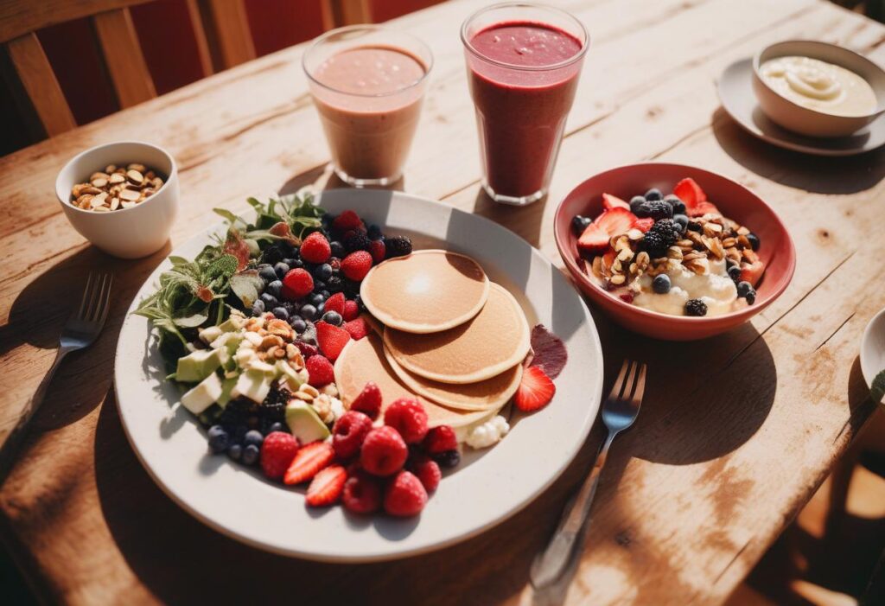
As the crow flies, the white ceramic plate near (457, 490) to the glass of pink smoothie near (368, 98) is 287 mm.
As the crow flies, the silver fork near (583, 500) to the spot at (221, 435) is 193 mm.
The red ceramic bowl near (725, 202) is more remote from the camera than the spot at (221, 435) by 127 mm.
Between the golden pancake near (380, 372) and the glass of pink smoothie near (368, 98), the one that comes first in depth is the golden pancake.
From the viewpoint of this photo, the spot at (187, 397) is 447 mm away.
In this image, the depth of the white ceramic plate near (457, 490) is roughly 424 mm.
